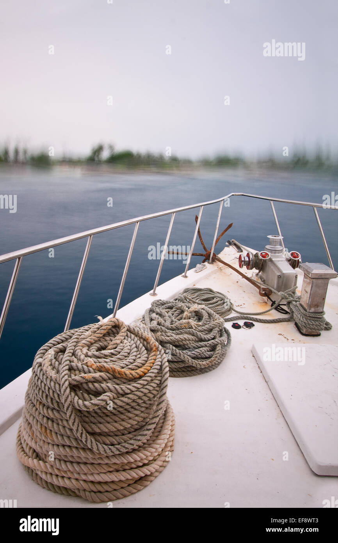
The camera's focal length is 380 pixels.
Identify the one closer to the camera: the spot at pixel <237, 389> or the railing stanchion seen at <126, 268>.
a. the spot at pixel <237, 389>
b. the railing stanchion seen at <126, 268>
a
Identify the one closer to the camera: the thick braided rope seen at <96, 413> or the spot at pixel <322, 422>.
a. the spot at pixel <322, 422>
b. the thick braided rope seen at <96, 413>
b
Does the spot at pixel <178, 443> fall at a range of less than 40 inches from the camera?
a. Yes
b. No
b
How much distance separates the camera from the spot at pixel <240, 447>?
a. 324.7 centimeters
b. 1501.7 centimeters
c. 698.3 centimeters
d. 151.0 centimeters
d
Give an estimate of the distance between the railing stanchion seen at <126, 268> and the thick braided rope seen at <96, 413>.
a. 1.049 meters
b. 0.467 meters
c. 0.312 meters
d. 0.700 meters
a
